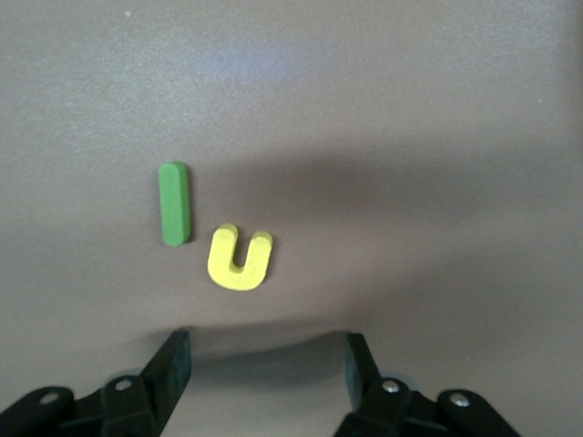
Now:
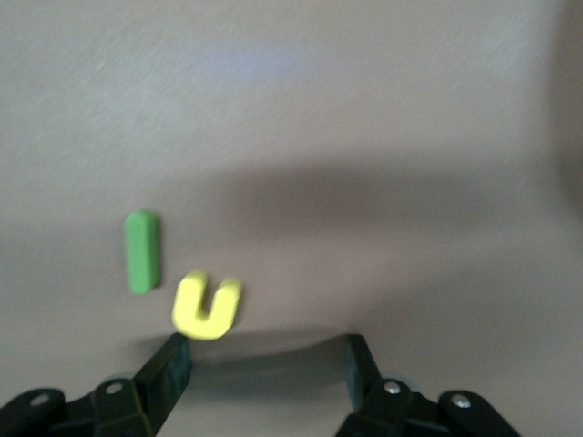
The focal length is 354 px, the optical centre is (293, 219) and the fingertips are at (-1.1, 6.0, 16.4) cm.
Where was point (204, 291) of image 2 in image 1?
[236, 245]
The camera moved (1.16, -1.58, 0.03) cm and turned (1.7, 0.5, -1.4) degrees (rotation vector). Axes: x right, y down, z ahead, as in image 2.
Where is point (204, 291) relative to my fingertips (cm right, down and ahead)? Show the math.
Match in image 1: (236, 245)
Lens distortion: small
Without the rotation = (236, 245) rotated by (-1.7, -0.5, 1.4) degrees = (232, 254)
Shift in y = 254 - 291 = -37 px
Pixels from centre = 254 - 219 = 35 px
Depth = (focal length * move down - pixels from centre * move ahead) / shift = (354 * (-1.58) - 35 * 0.03) / (-37) = (-559.32 - 1.05) / (-37) = -560.37 / (-37) = 15.1 cm
Right of the camera = (x - centre x) * depth / focal length = (204 - 293) * 15.1 / 354 = -3.8 cm
Down from the camera = (y - centre y) * depth / focal length = (291 - 219) * 15.1 / 354 = 3.1 cm
Offset = (right, down, depth) - fingertips = (-3.8, 3.1, 15.1) - (-1.1, 6.0, 16.4) = (-2.7, -2.9, -1.3) cm
Between the fingers? no
